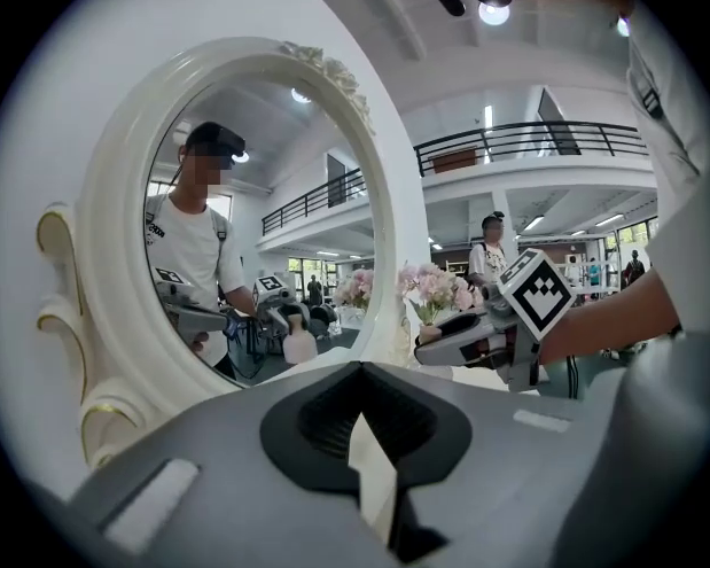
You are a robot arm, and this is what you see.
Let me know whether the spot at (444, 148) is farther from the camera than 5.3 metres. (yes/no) No.
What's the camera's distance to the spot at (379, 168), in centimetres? About 39.7 centimetres.
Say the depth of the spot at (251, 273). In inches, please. About 211.6 inches.
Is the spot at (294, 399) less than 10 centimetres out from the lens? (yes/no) Yes.
